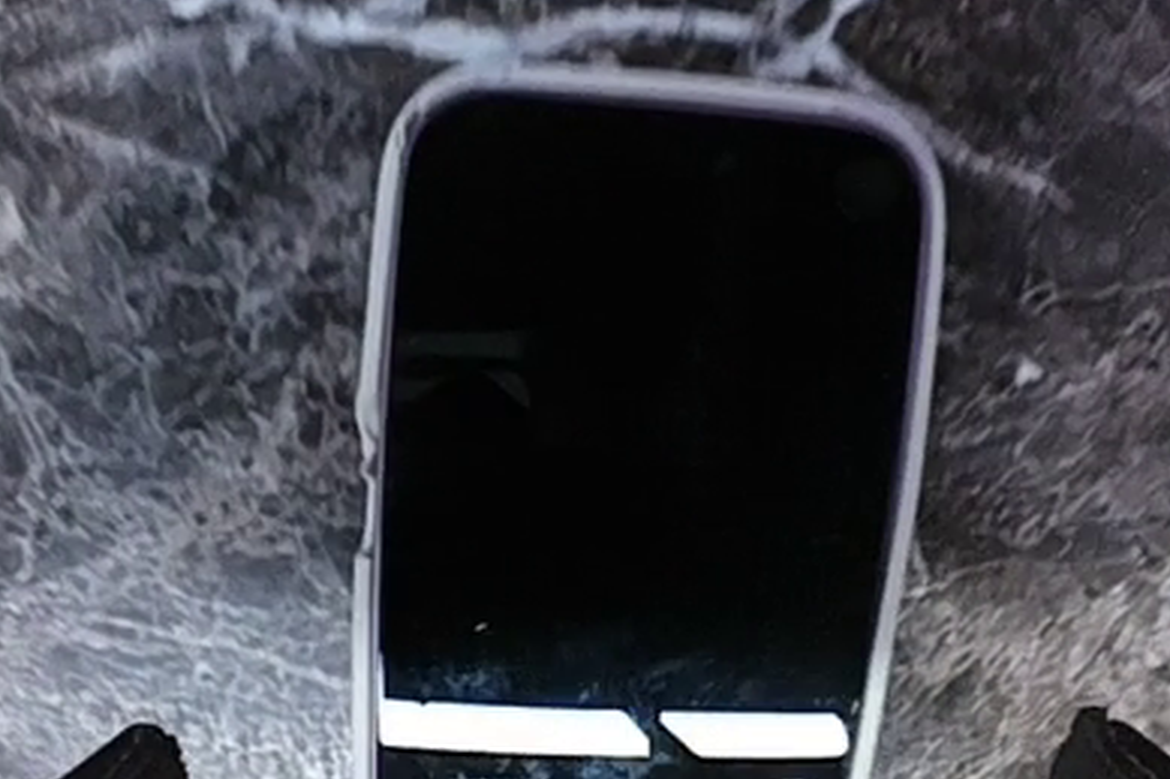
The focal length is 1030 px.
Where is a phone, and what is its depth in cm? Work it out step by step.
Pixel: (654, 332)
Edge pixels: (369, 518), (902, 567)
Span in the image = sqrt((902 - 369)^2 + (567 - 518)^2) = 535 px
Physical span: about 7.8 cm
Depth = focal length * physical span / span in the image = 1030 * 7.8 / 535 = 15.0 cm
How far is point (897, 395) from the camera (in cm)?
14.1
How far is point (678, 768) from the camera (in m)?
0.145
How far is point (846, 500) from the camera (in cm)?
14.2
